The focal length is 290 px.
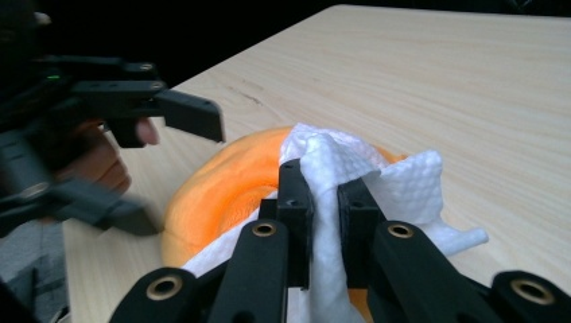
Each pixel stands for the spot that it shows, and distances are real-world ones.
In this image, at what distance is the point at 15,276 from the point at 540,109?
173.2 centimetres

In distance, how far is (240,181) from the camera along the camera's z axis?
13.9 centimetres

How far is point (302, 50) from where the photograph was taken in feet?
1.610

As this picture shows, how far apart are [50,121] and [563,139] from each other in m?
0.352

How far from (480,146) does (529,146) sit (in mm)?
34

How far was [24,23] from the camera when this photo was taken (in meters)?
0.153

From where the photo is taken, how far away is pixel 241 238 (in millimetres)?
65

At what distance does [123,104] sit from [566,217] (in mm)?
276

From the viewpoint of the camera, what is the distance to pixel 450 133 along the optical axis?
0.853 feet

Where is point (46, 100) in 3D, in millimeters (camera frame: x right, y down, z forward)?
(-128, -33, 156)

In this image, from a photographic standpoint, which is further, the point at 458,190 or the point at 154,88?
the point at 458,190

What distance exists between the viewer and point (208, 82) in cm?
48.7

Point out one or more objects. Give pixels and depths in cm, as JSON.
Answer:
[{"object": "crumpled white wipe", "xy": [404, 182], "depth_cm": 11.0}]

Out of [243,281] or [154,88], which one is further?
[154,88]

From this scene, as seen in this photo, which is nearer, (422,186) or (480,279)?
(422,186)

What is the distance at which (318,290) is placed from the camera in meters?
0.076

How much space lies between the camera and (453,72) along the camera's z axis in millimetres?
332

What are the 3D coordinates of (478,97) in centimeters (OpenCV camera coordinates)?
(19.2, -6.3, 28.8)
